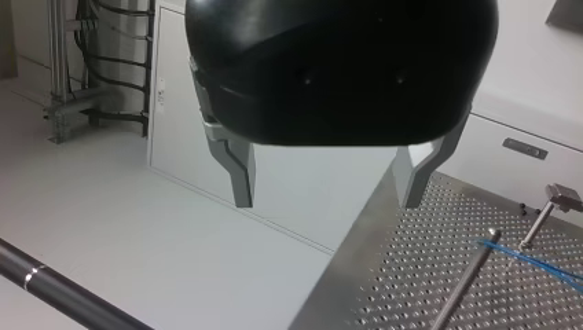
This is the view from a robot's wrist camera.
[request] how about pixel (503, 66), is it farther than 2000 mm from the camera
Answer yes or no.
[reply] No.
[request] Give an estimate of the distance between pixel (55, 136) and pixel (139, 26). Reply in plain English.
[reply] About 595 mm, straight-line.
[request] What's nearer the camera in this picture, pixel (139, 26) or pixel (415, 278)? Reply in plain English.
[reply] Pixel (415, 278).
[request] Estimate how far from the lens pixel (7, 286) is. Reply in plain English.
[reply] Around 1157 mm.
[request] I need to know which of pixel (55, 136) and pixel (491, 288) is farther from the camera. Reply in plain English.
[reply] Pixel (55, 136) is the more distant one.
[request] What's the depth to pixel (380, 263)? Reply in plain English.
[reply] Somewhere near 540 mm.
